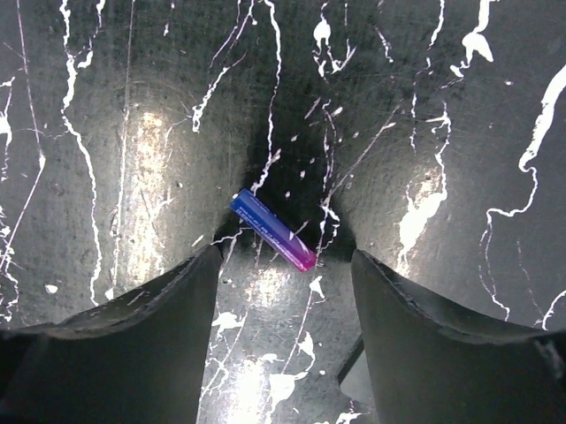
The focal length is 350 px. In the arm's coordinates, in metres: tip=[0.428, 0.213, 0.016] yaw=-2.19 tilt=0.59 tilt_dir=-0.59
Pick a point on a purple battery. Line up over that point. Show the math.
Purple battery: at (252, 211)
Where the gripper would land: (282, 260)
Offset right in the image ~ -0.011 m
Offset up in the image ~ 0.024 m
Image right, in the arm's axes = (cos(yaw), sin(yaw)) = (cos(-2.19), sin(-2.19)) = (-0.580, -0.814)
Image up, in the arm's axes = (-sin(yaw), cos(yaw)) = (0.814, -0.580)
Move = offset right * image right + offset up * image up = -0.011 * (-0.580, -0.814) + 0.024 * (0.814, -0.580) = (0.026, -0.005) m
New position = tip + move = (0.428, 0.213) + (0.026, -0.005) = (0.454, 0.208) m
Length of the move = sqrt(0.026**2 + (-0.005)**2) = 0.026 m
Lined up before the move (within 0.02 m)? 0.026 >= 0.02, so no
